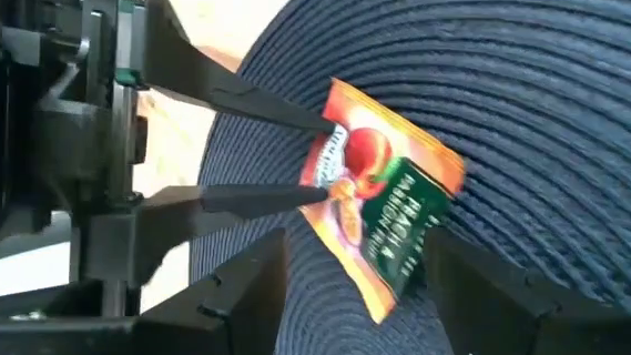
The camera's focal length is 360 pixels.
Operator: Depth to the spot at pixel (128, 235), please.
Robot: 12.8cm
Operator: The spot at pixel (365, 159) — depth?
Robot: 14.5cm
Operator: hey which is further back, the spot at pixel (621, 18) or the spot at pixel (501, 153)
Robot: the spot at pixel (501, 153)
Operator: Between the spot at pixel (202, 123) and the spot at pixel (468, 37), what's closest to the camera?
Robot: the spot at pixel (468, 37)
Operator: depth from camera for the spot at pixel (578, 133)
Robot: 9.0cm
Operator: Work out how far the spot at pixel (501, 153) is from the spot at pixel (202, 123).
Robot: 22.5cm
